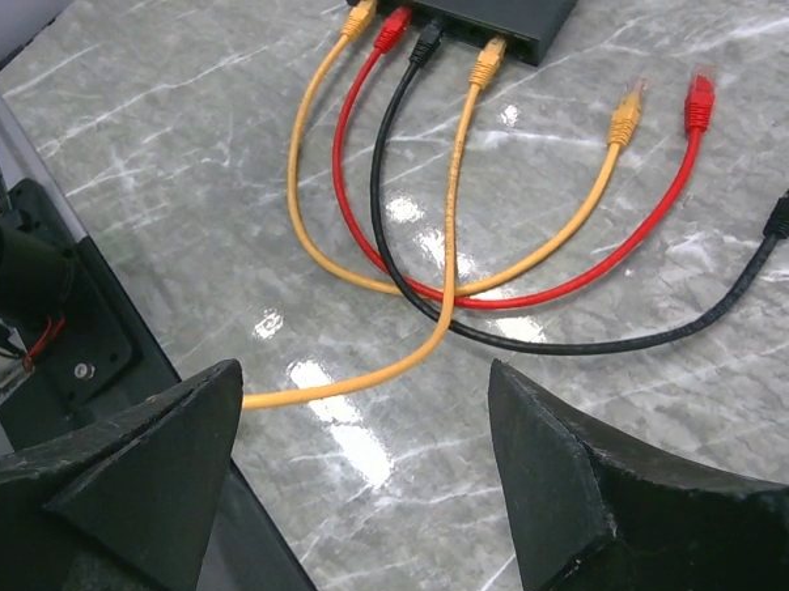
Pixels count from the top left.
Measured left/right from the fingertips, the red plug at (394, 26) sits 1.3 centimetres right.
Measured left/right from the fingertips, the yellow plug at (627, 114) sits 15.1 centimetres right.
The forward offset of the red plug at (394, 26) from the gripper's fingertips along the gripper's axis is 29.8 centimetres.
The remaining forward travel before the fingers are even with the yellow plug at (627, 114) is 20.6 centimetres.
